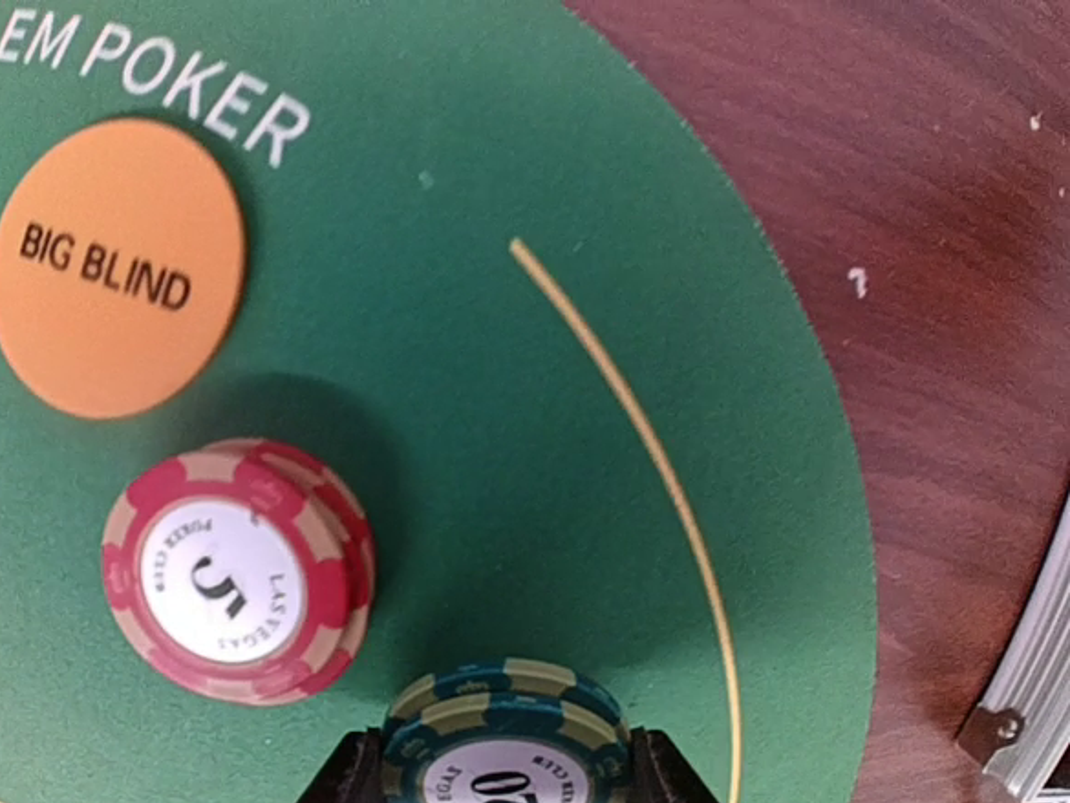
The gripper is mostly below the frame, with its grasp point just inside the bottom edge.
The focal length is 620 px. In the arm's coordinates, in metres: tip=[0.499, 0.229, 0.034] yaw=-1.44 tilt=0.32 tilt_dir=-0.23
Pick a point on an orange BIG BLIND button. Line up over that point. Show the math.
Orange BIG BLIND button: at (116, 260)
Spot straight below the gripper: (503, 767)
Offset right in the image ≈ -0.059 m
Offset up in the image ≈ 0.084 m
Image right, in the arm's axes = (cos(yaw), sin(yaw)) = (cos(-1.44), sin(-1.44)) = (0.130, -0.991)
Image up, in the arm's axes = (-sin(yaw), cos(yaw)) = (0.991, 0.130)
Move = offset right × image right + offset up × image up = -0.059 × (0.130, -0.991) + 0.084 × (0.991, 0.130) = (0.076, 0.069) m
New position = tip + move = (0.499, 0.229) + (0.076, 0.069) = (0.575, 0.298) m
Distance to move = √(0.076² + 0.069²) = 0.103 m
Already lined up (within 0.02 m)? 0.103 ≥ 0.02, so no
